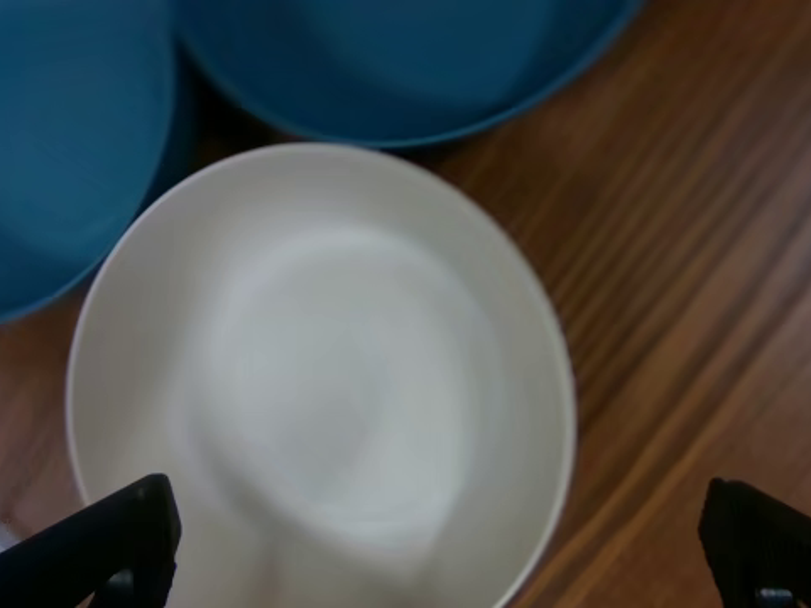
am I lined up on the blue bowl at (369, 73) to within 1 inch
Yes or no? no
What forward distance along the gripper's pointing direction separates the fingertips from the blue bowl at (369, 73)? approx. 7.7 inches
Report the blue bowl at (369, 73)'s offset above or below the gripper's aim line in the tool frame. up 2.5 inches
